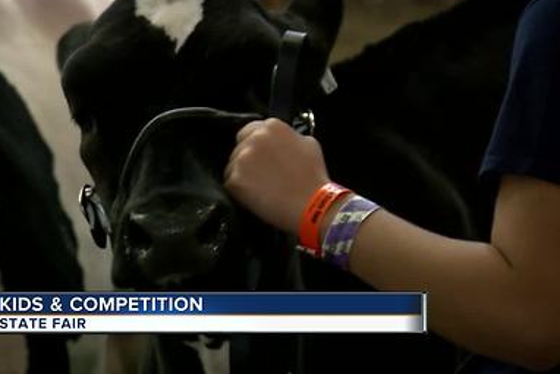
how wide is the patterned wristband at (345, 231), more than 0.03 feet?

yes

